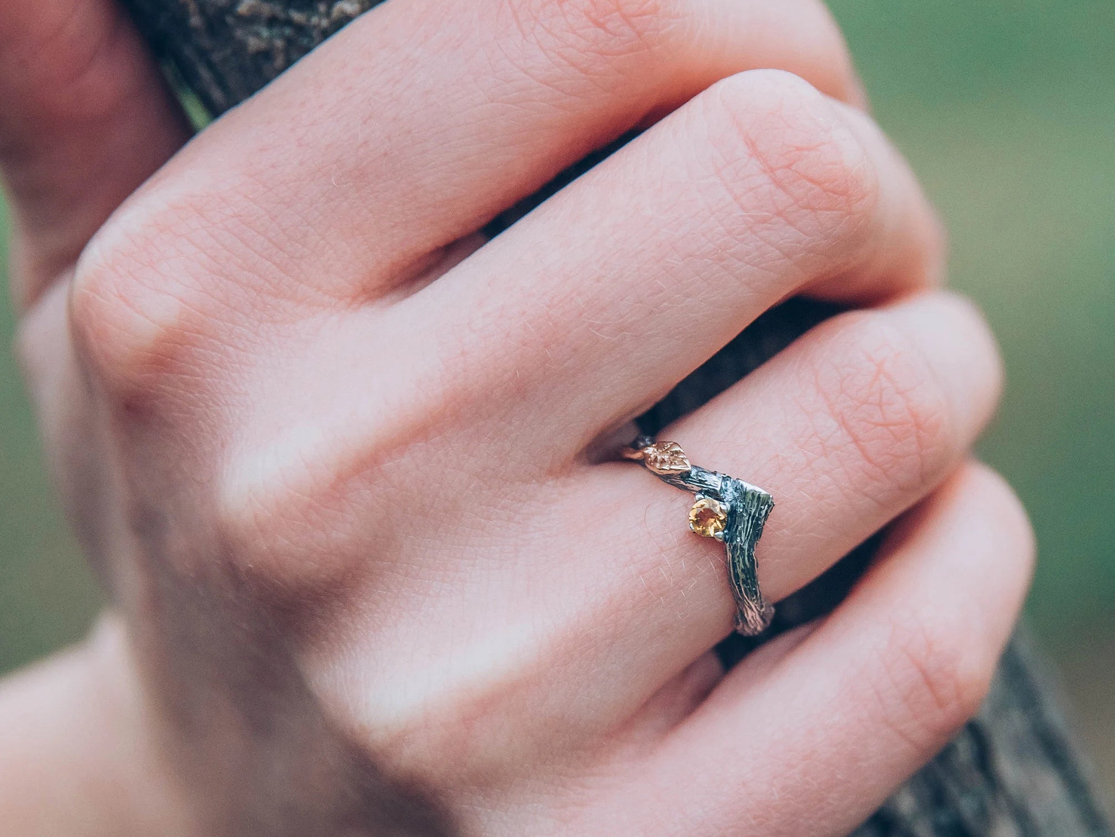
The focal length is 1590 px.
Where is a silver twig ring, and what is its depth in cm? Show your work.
Pixel: (718, 521)
Edge pixels: (646, 434), (773, 616)
Size in the image = sqrt((773 - 646)^2 + (616 - 434)^2) = 222 px
Physical size: about 1.8 cm
Depth = focal length * physical size / size in the image = 1590 * 1.8 / 222 = 12.9 cm
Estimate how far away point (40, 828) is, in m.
0.160
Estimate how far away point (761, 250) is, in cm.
12.6
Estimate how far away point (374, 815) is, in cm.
13.8
